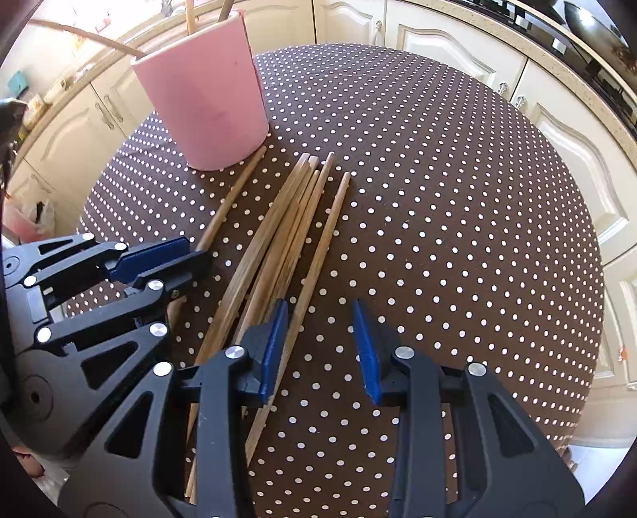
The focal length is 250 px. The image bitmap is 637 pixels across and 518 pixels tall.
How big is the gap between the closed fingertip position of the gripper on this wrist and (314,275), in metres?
0.021

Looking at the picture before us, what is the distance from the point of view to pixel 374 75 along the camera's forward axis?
22.8 centimetres

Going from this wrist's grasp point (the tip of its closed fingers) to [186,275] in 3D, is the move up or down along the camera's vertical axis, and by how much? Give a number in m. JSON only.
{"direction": "up", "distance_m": 0.022}

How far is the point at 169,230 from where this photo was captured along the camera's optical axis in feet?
0.515

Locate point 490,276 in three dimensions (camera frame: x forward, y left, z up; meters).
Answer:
(0.127, -0.109, -0.020)

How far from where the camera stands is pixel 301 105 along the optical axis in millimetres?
206

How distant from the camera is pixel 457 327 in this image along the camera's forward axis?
0.117 m

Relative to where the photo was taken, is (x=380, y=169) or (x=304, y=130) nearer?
(x=380, y=169)

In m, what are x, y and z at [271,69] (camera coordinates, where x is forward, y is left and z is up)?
(0.251, 0.062, 0.227)

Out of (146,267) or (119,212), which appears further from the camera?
(119,212)

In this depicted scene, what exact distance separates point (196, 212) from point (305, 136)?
103 mm

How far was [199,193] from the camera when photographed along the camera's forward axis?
16.8 centimetres

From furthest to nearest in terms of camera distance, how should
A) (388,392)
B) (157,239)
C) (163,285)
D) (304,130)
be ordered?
(304,130) > (157,239) > (163,285) > (388,392)

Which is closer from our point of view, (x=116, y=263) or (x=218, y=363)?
(x=218, y=363)

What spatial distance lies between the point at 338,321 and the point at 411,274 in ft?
0.160

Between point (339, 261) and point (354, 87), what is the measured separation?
0.192 meters

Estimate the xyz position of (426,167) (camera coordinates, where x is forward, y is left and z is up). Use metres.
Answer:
(0.165, -0.080, 0.058)

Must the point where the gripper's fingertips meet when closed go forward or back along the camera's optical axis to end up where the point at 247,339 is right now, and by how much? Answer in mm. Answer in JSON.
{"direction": "back", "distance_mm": 45}

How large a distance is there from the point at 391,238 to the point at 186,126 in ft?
0.510

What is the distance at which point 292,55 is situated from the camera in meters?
0.267

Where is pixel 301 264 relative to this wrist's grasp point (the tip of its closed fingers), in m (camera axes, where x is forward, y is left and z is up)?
(0.012, 0.012, 0.025)

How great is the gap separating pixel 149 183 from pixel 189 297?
0.124 metres

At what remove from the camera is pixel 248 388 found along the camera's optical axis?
0.201ft

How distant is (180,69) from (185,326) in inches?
6.04

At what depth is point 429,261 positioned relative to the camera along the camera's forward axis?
135mm

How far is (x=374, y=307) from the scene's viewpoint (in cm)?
12.7

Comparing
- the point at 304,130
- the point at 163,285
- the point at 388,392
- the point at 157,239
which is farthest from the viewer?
the point at 304,130
